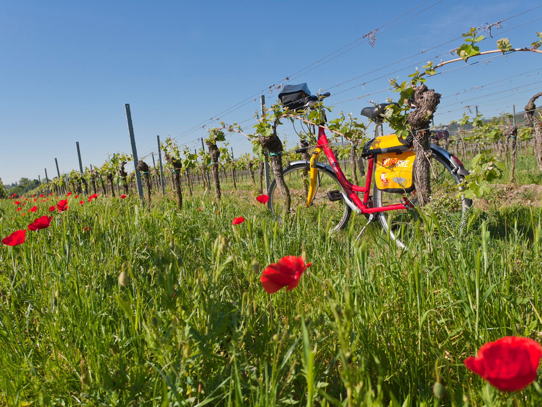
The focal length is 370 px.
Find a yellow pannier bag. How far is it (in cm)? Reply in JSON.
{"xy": [385, 145], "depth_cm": 286.1}
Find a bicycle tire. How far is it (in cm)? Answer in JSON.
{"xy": [439, 197], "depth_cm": 243.8}
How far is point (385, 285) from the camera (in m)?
1.680
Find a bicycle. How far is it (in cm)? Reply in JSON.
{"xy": [342, 194], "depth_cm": 338.9}
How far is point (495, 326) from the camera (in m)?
1.426
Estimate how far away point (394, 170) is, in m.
2.816
